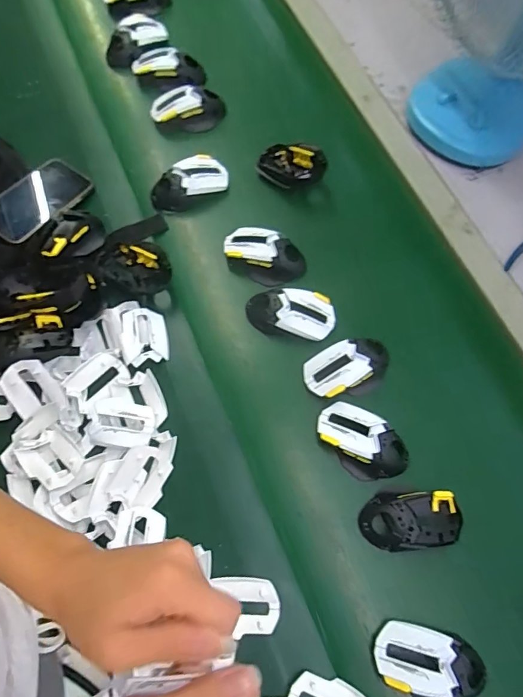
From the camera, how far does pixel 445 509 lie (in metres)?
0.517

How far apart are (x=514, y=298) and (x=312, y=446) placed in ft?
1.185

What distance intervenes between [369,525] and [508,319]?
1.164 feet

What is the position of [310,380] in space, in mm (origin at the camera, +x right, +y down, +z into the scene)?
(63, 42, 592)

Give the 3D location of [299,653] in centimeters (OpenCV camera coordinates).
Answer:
(4.1, 32.9, 46.7)

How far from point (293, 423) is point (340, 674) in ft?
0.918

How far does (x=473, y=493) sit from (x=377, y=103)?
2.105 feet

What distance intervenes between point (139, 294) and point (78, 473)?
0.809 ft

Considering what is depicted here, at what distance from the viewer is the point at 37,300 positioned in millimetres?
592

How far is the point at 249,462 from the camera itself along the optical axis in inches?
22.35

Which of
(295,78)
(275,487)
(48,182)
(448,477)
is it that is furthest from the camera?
(295,78)

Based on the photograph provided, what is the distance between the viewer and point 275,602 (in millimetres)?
487

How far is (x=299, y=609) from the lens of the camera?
492 millimetres

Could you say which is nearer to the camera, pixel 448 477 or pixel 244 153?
pixel 448 477

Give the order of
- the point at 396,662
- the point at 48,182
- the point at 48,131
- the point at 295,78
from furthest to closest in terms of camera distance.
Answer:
the point at 295,78
the point at 48,131
the point at 48,182
the point at 396,662

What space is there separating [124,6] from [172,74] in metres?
0.192

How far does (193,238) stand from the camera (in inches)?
27.40

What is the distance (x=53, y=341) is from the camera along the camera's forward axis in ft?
1.937

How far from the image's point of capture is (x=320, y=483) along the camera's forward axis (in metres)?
0.551

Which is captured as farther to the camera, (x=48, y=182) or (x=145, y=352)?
(x=48, y=182)

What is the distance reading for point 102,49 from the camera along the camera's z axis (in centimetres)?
85.5

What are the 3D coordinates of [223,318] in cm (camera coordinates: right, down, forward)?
(-5.3, -4.0, 65.2)
